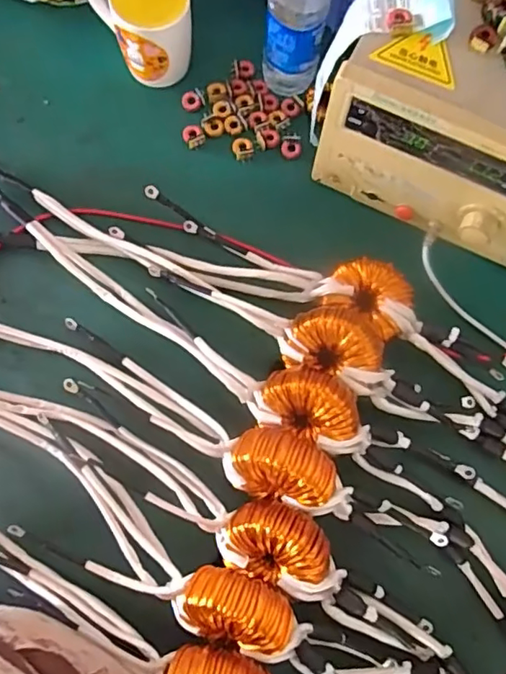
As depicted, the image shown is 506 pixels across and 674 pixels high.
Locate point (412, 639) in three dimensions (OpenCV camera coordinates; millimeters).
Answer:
(142, 272, 482)

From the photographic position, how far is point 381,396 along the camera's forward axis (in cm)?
53.3

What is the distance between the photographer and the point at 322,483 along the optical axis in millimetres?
471

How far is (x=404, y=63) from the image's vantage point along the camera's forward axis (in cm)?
50.5

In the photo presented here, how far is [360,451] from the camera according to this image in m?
0.509

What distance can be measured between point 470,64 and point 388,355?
0.899 feet

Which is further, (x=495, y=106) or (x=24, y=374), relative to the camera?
(x=24, y=374)

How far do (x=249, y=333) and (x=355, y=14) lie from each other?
1.049 ft

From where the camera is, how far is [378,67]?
50.2 centimetres

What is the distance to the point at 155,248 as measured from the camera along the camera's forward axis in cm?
60.5

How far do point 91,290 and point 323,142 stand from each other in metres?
0.289

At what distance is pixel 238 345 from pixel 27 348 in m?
0.222

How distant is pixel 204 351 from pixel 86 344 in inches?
5.12

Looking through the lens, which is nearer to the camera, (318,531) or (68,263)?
(318,531)

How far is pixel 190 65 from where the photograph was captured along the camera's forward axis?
2.281 ft

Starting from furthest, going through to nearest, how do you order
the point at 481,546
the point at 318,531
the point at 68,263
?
1. the point at 68,263
2. the point at 481,546
3. the point at 318,531

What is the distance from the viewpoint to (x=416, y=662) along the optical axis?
48.1 centimetres

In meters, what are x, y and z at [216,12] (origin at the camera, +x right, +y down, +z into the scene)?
(-0.046, -0.406, 0.717)

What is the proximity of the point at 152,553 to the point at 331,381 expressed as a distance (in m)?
0.228

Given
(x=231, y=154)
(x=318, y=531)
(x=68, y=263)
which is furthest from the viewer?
(x=231, y=154)

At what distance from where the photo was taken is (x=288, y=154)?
659 mm

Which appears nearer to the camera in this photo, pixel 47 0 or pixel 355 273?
pixel 355 273

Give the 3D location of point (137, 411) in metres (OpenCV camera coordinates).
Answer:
(-0.117, 0.078, 0.555)
